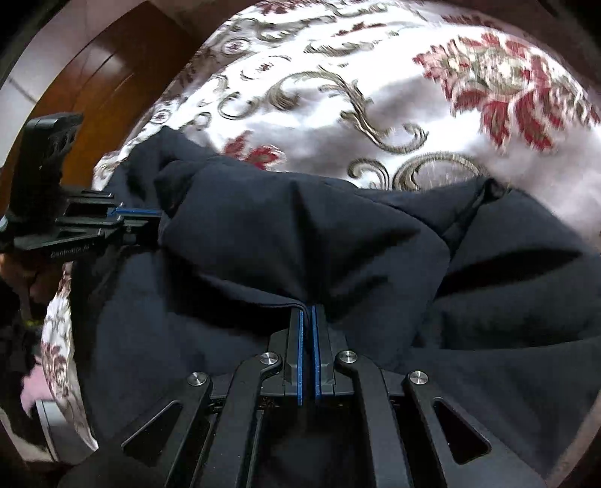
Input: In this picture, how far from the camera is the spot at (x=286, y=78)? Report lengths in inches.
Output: 7.8
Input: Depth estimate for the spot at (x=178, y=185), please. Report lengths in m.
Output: 0.152
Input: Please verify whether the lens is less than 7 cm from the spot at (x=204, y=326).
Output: no
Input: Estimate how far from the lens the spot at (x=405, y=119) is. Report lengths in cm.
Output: 12.7
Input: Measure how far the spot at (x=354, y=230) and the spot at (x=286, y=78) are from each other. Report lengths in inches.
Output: 8.1
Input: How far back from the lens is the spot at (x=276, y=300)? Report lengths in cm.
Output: 11.5
